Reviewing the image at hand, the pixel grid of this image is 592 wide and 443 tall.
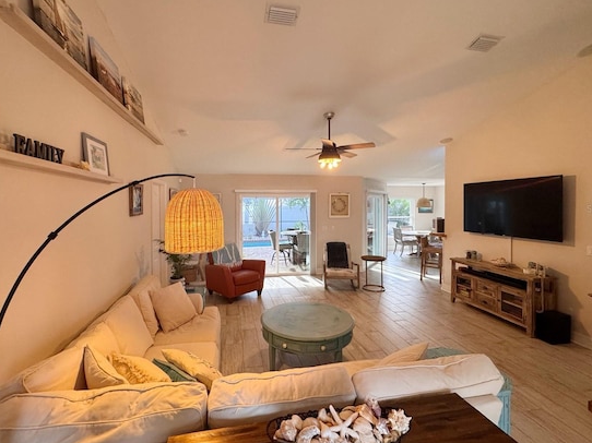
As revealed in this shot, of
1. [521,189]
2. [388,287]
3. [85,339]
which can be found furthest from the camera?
[388,287]

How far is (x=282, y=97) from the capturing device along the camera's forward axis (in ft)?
11.2

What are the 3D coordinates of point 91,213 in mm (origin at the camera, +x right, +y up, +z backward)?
(-1599, 68, -2060)

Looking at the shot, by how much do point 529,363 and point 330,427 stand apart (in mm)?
3198

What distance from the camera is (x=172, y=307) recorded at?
2.71 meters

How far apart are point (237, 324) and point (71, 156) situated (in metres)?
2.91

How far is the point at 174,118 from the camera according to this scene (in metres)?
3.75

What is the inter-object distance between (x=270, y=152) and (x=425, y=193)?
7786 mm

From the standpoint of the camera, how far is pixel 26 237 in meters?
1.36

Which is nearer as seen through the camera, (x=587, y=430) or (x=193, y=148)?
(x=587, y=430)

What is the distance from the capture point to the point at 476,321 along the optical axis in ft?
13.7

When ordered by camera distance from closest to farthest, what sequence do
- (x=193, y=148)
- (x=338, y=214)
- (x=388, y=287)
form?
(x=193, y=148), (x=388, y=287), (x=338, y=214)

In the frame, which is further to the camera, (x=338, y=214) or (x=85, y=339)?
(x=338, y=214)

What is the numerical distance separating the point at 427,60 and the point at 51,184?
3462mm

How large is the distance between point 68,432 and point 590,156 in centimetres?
500

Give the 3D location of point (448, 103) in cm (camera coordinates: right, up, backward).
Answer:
(208, 165, -391)

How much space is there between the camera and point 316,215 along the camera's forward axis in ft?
22.5

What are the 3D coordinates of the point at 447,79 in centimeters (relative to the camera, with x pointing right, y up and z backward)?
(177, 169, -333)

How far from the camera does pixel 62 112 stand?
65.1 inches

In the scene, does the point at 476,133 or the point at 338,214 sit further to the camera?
the point at 338,214

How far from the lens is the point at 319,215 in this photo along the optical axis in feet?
22.5

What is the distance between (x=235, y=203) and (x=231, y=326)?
324cm

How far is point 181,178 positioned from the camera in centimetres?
585
